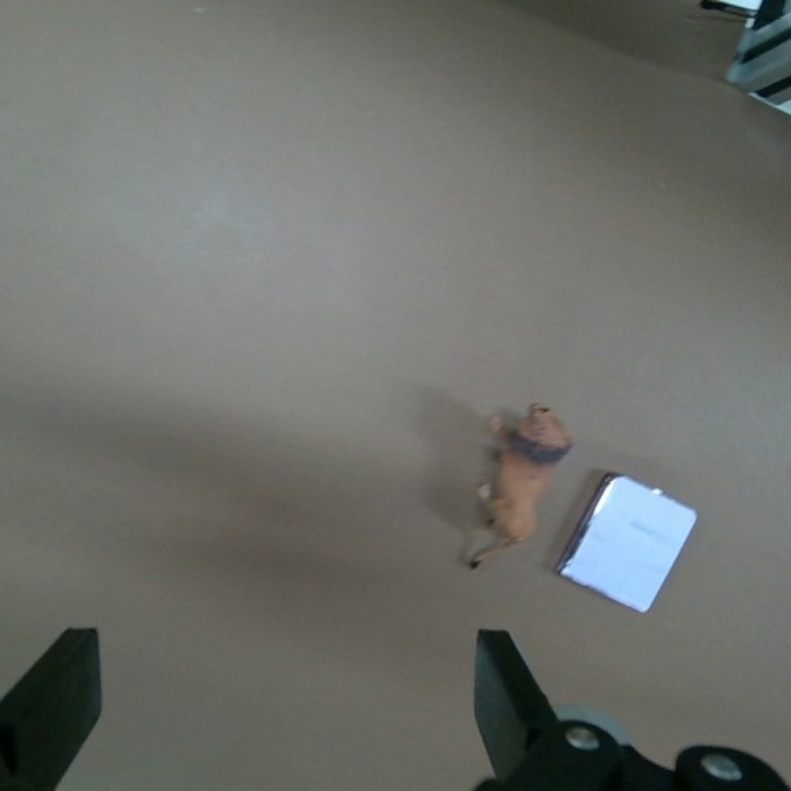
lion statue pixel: (521, 478)
